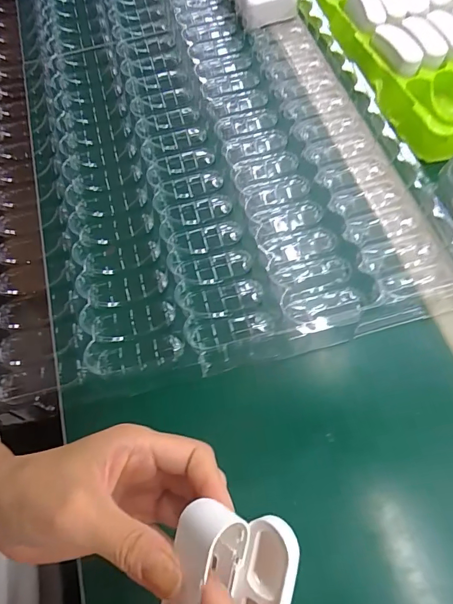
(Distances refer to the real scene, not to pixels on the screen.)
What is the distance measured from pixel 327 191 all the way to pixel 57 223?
9.93 inches

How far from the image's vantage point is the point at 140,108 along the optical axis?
16.42 inches

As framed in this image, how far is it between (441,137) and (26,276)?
395mm

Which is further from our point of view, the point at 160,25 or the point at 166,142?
the point at 160,25

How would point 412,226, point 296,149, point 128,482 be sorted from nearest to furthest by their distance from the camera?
point 128,482 → point 412,226 → point 296,149

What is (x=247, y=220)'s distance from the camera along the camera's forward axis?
36.2 cm

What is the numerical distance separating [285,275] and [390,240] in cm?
9.5

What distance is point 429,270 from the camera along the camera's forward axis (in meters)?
0.34

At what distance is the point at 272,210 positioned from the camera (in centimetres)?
36.9

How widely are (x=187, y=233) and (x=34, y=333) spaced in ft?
0.52

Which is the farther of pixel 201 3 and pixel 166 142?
pixel 201 3

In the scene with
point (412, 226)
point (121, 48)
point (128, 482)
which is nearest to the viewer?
point (128, 482)

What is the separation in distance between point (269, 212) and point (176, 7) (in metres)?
0.32

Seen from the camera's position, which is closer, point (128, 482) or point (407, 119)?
point (128, 482)

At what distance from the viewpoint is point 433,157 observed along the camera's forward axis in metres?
0.39

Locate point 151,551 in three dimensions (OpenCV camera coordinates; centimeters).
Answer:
(-3.4, 11.1, 18.2)

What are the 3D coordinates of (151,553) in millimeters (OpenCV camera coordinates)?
(-34, 112, 181)

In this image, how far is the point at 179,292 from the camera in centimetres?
31.2

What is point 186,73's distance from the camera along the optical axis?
1.420 feet

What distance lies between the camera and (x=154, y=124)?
1.341 feet

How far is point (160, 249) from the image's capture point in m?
0.35

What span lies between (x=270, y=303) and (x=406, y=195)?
0.16m

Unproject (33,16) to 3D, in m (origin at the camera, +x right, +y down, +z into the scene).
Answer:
(-0.245, -0.362, 0.476)
